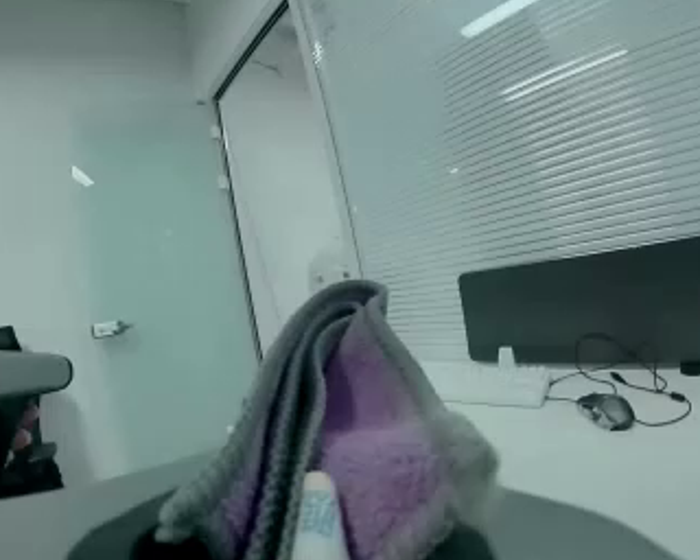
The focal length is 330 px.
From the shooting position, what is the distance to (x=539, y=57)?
682 mm

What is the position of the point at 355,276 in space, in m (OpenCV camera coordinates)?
(0.021, -0.012, 1.217)

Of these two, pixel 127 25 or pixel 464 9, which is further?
pixel 127 25

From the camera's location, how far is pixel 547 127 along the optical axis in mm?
710

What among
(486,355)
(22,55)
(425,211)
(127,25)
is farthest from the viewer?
(127,25)

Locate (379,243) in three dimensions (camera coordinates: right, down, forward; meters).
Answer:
(0.101, -0.121, 1.125)

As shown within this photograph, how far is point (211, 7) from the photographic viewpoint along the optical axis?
174.0 centimetres

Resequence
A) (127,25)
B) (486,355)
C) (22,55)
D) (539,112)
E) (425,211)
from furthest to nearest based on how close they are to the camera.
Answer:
1. (127,25)
2. (22,55)
3. (425,211)
4. (486,355)
5. (539,112)

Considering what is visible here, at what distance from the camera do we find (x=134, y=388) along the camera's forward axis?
1.54 metres

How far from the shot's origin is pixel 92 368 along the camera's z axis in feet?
4.67

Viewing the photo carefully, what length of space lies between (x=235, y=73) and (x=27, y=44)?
4.893 feet

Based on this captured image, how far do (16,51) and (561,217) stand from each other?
2.96m

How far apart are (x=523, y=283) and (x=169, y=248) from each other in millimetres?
1754

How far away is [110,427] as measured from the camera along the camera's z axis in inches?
56.41

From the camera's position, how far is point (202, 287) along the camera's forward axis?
5.954ft

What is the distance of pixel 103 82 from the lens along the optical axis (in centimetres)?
156.9

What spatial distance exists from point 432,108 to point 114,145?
179.9 cm

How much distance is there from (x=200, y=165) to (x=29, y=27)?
65.70 inches

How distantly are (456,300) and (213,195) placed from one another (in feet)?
5.24

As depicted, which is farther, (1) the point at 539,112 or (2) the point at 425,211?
(2) the point at 425,211

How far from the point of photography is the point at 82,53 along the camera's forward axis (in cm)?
148.9

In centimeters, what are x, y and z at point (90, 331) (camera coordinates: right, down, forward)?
(-138.8, 28.5, 143.7)

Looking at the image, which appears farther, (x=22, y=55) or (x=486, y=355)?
(x=22, y=55)
